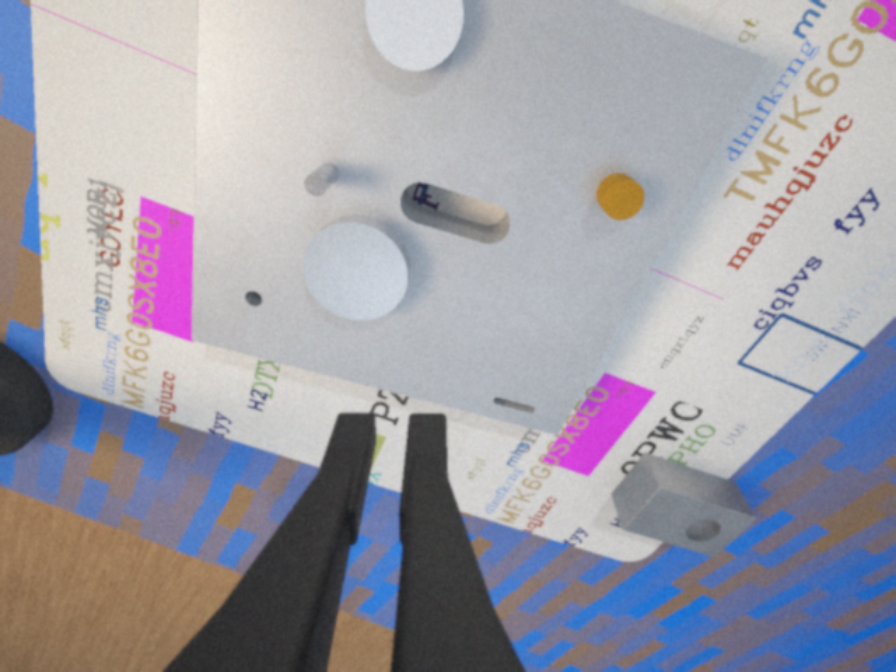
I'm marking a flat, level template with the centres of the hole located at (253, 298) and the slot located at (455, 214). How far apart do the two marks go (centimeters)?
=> about 11 centimeters
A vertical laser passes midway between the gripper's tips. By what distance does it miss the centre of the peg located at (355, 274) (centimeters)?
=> about 3 centimeters
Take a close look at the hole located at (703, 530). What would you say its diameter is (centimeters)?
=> about 2 centimeters
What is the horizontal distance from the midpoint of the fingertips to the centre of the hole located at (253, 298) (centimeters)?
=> about 9 centimeters
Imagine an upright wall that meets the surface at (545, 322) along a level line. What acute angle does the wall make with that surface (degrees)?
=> about 90 deg
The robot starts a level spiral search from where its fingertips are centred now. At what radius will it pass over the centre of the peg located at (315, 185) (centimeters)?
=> about 5 centimeters
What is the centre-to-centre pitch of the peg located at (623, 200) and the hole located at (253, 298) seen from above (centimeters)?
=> about 17 centimeters
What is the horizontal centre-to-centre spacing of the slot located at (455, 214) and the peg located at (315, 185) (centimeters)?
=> about 6 centimeters
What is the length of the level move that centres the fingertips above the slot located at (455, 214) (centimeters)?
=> about 2 centimeters
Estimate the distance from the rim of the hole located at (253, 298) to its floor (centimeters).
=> about 1 centimeter
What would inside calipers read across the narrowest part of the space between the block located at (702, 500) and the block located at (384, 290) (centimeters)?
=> about 7 centimeters
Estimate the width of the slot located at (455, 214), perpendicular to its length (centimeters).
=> about 2 centimeters
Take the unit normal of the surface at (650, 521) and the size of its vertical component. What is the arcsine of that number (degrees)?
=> about 90 deg
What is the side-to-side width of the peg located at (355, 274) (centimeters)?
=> about 5 centimeters
